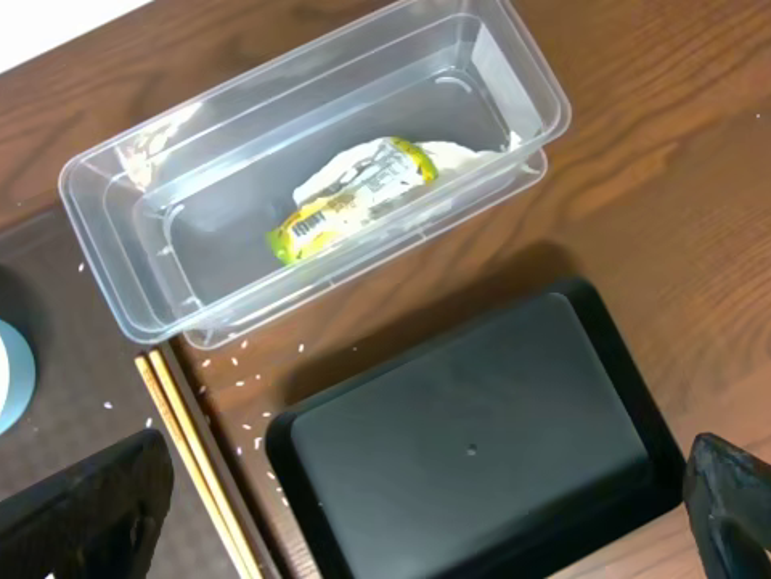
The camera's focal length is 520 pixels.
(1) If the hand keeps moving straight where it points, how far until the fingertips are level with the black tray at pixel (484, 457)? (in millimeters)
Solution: ~243 mm.
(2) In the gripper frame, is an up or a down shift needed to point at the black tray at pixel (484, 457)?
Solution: Down.
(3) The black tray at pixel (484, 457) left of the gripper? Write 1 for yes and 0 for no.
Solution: 0
